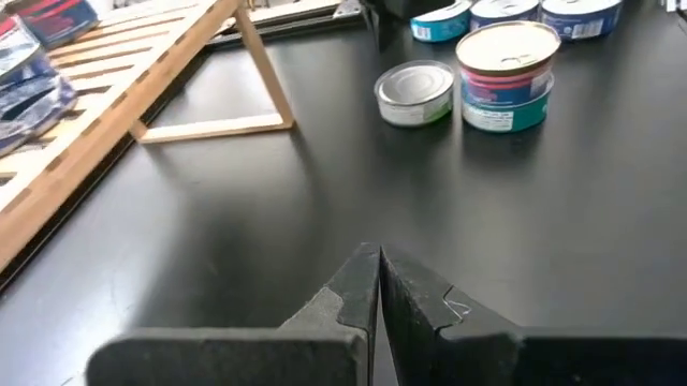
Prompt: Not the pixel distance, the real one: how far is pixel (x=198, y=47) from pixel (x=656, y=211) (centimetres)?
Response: 37.4

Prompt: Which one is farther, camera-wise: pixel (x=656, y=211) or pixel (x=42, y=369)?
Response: pixel (x=42, y=369)

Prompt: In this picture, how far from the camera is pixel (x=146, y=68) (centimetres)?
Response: 23.3

